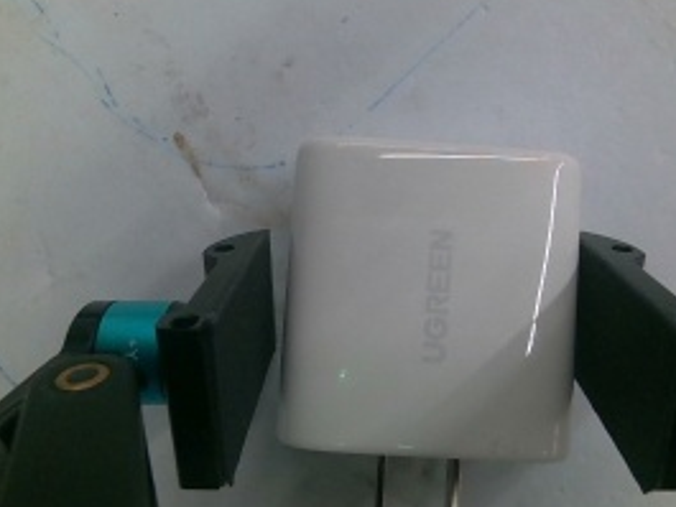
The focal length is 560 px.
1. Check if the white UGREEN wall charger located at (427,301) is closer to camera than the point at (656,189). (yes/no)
yes
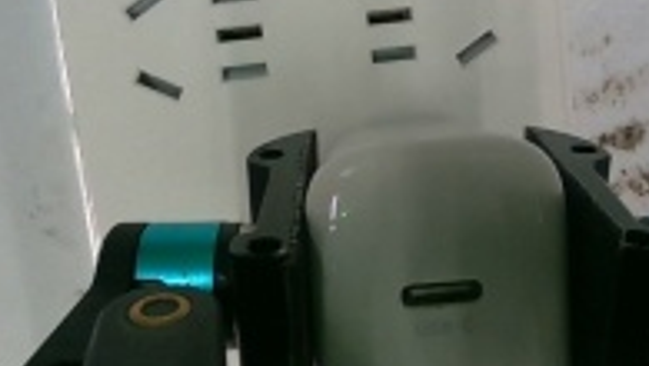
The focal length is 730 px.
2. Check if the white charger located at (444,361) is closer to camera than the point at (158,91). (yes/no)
yes
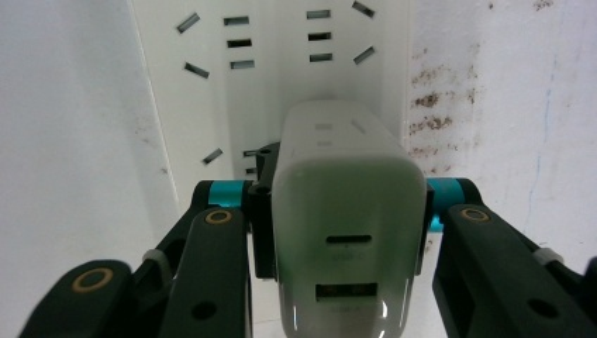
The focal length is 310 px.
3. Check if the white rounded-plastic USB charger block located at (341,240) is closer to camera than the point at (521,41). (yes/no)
yes
